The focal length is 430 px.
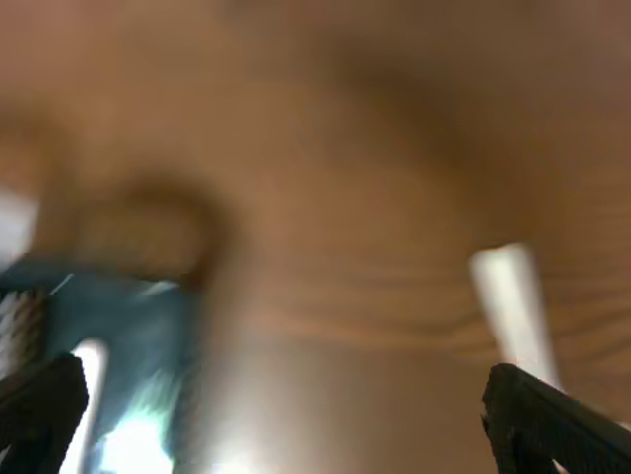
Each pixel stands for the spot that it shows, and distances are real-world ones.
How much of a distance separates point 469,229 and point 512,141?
0.238 ft

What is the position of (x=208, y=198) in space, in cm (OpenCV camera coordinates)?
(-7.8, -2.8, 30.5)

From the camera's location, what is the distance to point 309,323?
30.9 centimetres

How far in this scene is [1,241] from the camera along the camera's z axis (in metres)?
0.29

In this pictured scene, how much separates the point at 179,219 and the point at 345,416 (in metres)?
0.19

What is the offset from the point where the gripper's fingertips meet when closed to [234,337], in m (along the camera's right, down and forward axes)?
(-0.051, 0.038, 0.209)

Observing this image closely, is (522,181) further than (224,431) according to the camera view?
Yes

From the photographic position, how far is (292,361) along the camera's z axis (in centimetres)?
30.7

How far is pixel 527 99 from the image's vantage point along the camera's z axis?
12.86 inches

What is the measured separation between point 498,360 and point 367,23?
0.868ft

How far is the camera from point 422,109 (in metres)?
0.32

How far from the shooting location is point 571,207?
12.89 inches

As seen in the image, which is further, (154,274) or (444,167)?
(444,167)

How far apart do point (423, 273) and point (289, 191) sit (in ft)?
0.37

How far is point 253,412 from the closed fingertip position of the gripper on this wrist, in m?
0.23

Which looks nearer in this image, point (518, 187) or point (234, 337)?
point (234, 337)

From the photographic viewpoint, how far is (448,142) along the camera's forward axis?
0.32 meters

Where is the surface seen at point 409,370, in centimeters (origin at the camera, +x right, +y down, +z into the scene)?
(6.7, 9.6, 31.4)

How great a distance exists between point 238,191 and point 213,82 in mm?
82

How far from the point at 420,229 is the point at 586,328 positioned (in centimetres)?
14.2

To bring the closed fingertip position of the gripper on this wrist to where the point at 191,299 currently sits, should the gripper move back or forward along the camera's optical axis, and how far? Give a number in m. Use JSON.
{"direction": "forward", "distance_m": 0.206}

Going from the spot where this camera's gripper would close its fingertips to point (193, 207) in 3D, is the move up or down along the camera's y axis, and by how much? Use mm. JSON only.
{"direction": "up", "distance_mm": 56}

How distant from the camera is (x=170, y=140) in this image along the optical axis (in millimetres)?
303

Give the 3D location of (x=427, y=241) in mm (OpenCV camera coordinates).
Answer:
(81, 3, 318)

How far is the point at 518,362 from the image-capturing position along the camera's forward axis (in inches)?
12.64
